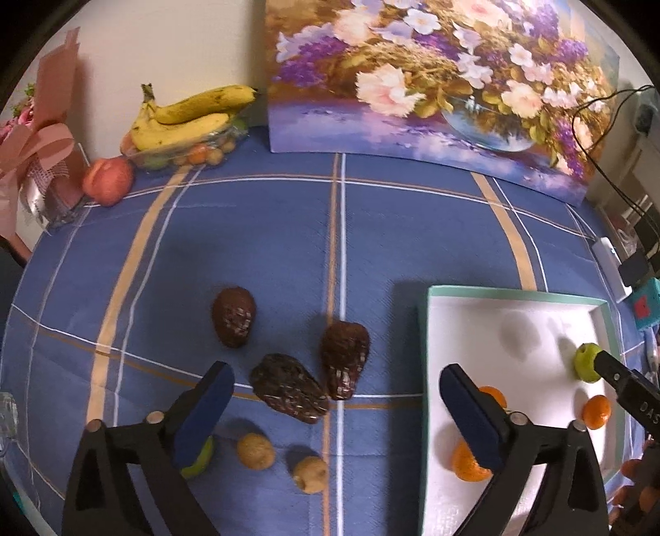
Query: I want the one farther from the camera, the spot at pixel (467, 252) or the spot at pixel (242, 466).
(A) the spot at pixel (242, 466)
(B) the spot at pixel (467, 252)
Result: (B) the spot at pixel (467, 252)
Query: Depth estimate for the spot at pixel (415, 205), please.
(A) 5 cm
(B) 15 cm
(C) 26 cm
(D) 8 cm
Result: (C) 26 cm
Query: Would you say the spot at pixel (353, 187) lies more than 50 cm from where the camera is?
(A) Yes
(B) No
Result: (B) No
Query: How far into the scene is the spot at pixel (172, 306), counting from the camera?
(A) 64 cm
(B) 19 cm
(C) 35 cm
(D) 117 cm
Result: (B) 19 cm
